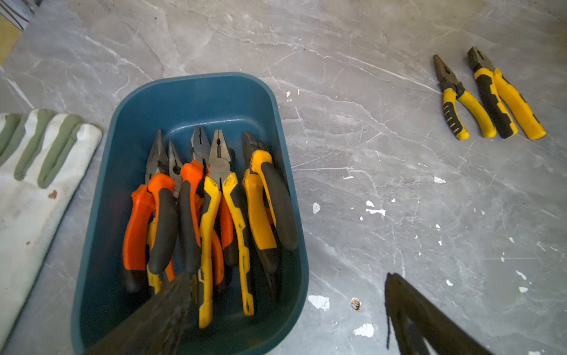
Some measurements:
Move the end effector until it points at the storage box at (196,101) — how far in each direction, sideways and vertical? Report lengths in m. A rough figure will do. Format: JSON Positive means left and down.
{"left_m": 0.11, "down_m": -0.05}

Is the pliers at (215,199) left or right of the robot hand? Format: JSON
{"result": "left"}

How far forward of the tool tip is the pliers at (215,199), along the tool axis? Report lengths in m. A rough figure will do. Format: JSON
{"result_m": 0.10}

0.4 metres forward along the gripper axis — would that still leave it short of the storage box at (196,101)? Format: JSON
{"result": false}

